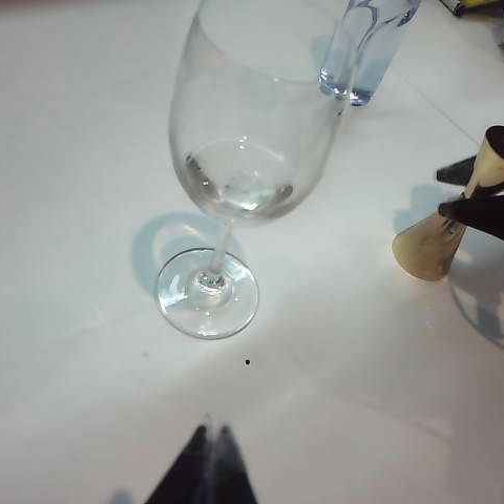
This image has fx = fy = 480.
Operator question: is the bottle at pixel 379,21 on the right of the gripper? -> Yes
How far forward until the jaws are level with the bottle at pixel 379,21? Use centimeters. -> 42.5 cm
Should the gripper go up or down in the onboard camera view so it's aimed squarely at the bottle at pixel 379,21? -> Up
